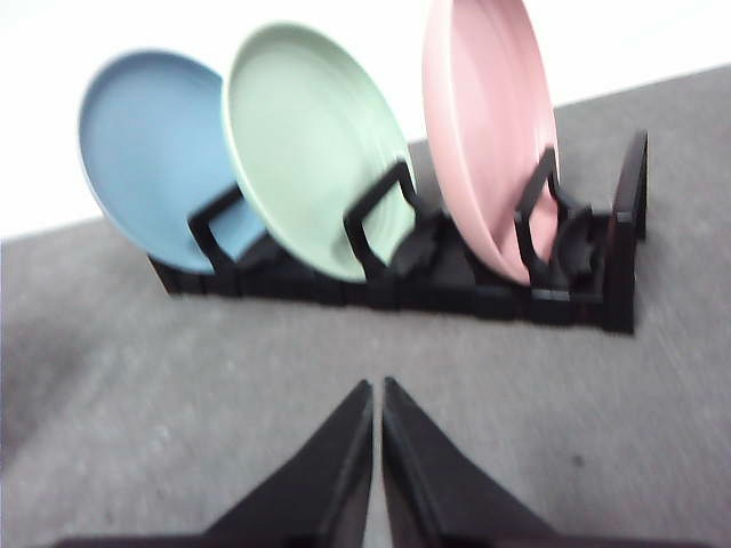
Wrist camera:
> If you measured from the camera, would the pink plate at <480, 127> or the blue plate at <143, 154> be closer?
The pink plate.
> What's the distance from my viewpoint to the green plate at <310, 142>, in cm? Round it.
Around 41 cm.
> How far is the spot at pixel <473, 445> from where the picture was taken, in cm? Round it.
27 cm or so.
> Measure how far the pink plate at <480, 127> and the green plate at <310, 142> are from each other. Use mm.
Estimated: 141 mm.
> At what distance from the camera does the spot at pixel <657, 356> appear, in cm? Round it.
It's 29 cm away.
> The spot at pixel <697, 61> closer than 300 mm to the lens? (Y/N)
N
